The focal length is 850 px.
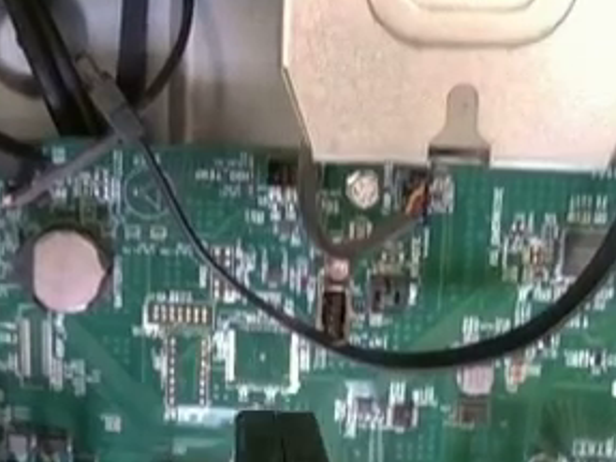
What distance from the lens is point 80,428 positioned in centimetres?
21.6

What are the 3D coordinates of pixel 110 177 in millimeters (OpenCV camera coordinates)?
(-48, -13, 203)

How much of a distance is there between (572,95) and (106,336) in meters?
0.14

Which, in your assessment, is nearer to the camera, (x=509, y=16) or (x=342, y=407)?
(x=509, y=16)

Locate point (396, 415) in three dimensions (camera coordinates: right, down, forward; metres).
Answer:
(0.021, 0.046, 0.214)

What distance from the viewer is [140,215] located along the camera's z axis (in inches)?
8.06

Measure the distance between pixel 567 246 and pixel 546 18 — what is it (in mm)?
102

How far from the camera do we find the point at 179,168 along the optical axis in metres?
0.20

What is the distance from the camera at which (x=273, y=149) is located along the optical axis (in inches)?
7.88

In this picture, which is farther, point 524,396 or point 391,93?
point 524,396

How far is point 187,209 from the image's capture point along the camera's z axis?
8.04 inches

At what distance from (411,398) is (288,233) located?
5.1 centimetres

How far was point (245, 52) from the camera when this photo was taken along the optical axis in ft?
0.69

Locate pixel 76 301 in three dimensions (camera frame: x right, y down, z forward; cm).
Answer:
(-5.7, 1.7, 20.3)

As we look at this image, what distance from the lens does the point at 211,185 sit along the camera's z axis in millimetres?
203

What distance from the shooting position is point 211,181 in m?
0.20

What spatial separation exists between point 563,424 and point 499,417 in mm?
15

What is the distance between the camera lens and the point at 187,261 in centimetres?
20.7

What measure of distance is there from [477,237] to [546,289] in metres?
0.02

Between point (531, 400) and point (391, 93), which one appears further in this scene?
point (531, 400)

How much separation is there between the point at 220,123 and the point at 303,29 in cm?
10.3
